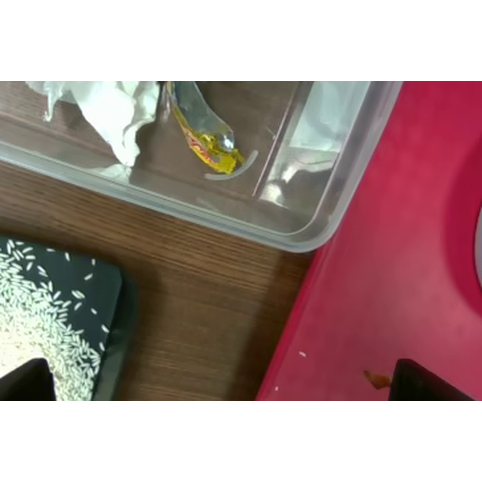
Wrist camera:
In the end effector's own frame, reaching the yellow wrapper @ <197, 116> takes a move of 0.02 m left, 0.02 m up and 0.18 m forward.
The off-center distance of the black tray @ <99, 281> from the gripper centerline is 0.08 m left.
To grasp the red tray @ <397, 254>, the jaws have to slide right.
